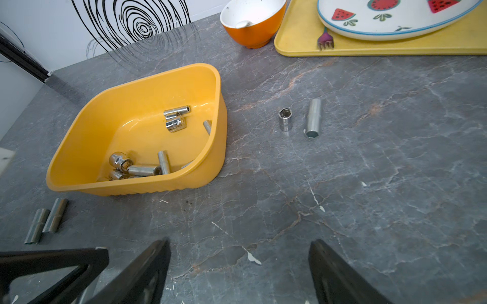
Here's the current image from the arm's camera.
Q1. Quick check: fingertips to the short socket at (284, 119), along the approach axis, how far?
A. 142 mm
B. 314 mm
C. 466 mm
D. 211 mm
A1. A

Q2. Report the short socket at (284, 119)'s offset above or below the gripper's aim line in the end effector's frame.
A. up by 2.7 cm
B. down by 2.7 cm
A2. A

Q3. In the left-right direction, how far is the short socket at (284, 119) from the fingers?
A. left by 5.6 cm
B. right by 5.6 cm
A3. B

